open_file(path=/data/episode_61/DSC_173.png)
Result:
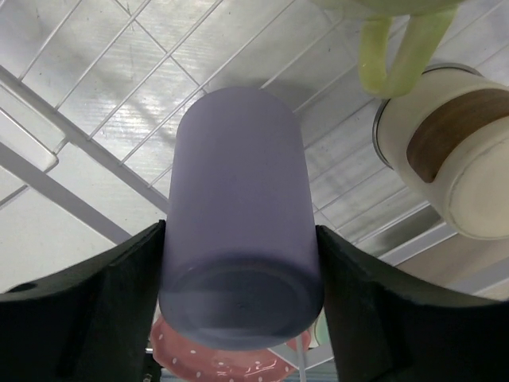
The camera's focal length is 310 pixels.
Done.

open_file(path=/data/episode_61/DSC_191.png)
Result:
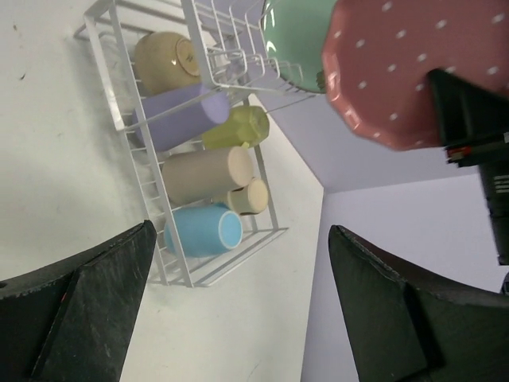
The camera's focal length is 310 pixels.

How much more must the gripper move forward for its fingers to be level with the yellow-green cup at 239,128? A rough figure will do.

about 346 mm

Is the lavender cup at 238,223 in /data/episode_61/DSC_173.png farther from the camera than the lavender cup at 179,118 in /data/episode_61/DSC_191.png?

no

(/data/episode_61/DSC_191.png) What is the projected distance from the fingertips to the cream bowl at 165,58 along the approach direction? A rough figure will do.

about 369 mm

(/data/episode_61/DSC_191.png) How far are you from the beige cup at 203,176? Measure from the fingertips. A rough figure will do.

about 317 mm

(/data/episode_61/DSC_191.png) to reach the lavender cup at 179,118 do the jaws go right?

no

